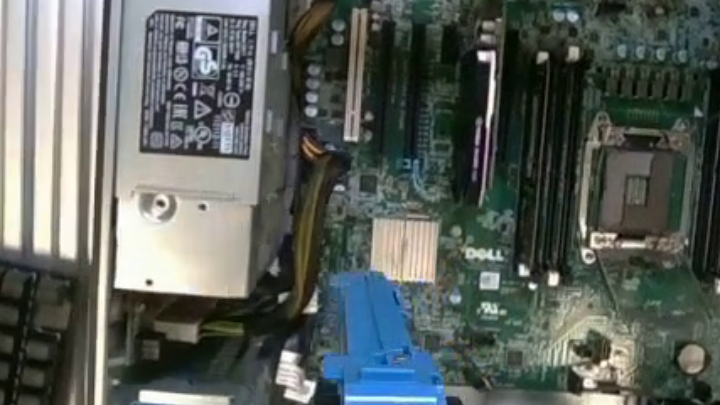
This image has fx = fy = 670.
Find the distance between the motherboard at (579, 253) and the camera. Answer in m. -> 0.457
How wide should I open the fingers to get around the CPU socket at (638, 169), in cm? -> 7.9
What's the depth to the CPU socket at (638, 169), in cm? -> 45.1
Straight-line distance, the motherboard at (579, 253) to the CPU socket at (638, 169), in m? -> 0.070
